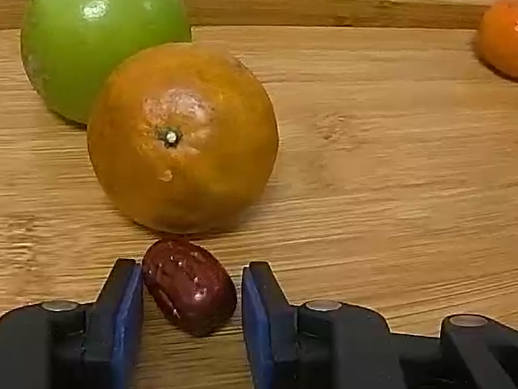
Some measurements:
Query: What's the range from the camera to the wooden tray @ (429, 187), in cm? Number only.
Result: 22.5
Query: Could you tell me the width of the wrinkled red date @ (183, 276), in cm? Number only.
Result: 1.9
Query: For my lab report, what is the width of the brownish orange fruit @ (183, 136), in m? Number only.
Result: 0.052
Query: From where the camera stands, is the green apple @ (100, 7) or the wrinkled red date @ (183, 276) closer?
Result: wrinkled red date
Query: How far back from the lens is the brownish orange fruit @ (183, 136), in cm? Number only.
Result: 17.0
